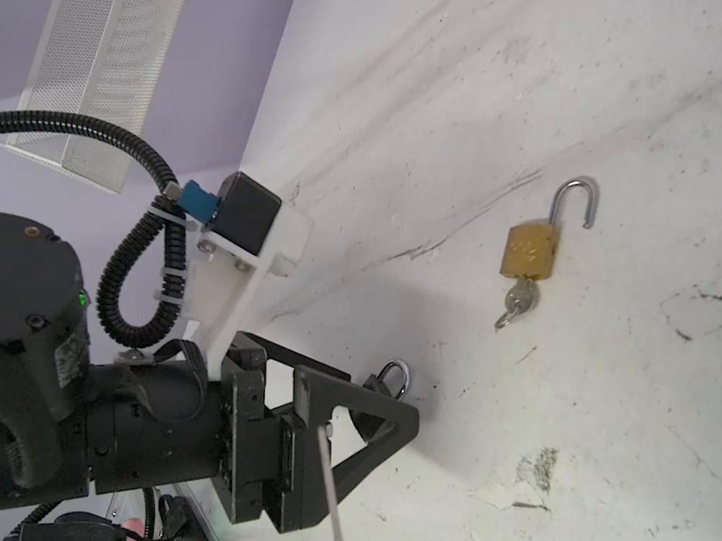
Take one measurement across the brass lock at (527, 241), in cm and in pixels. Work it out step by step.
True size ≈ 2.8 cm
Endpoints: (510, 229), (554, 260)
Apparent size = sqrt((554 - 510)^2 + (260 - 229)^2) = 54 px
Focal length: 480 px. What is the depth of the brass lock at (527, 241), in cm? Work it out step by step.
Distance = focal length * true size / apparent size = 480 * 2.8 / 54 = 24.9 cm
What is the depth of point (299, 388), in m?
0.211
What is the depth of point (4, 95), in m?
0.503
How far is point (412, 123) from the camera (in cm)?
35.7
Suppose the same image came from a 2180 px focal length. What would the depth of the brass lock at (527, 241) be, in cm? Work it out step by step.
Distance = focal length * true size / apparent size = 2180 * 2.8 / 54 = 113.0 cm
